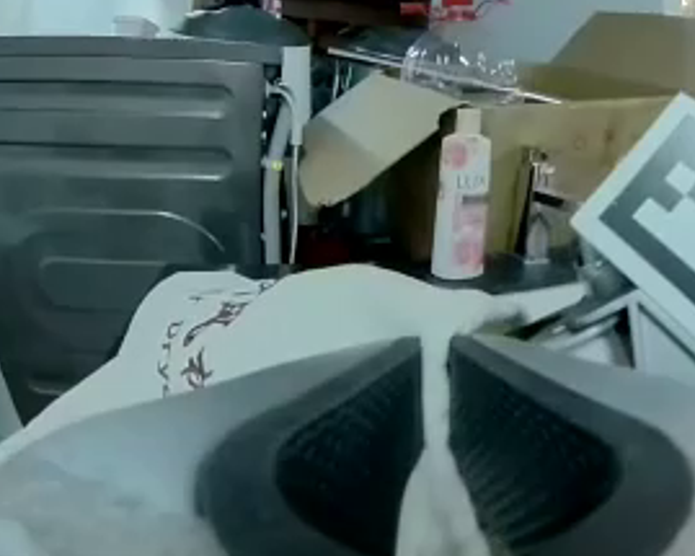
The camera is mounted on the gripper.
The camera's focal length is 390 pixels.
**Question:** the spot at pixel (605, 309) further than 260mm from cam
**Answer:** no

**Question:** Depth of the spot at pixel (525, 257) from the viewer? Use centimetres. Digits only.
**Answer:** 53.0

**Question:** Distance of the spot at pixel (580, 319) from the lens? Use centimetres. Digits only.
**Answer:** 12.5

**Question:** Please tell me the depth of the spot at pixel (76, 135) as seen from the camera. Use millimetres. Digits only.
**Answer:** 518

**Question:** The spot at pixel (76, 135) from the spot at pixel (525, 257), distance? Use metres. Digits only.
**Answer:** 0.686

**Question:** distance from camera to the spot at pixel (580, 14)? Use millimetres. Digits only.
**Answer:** 920

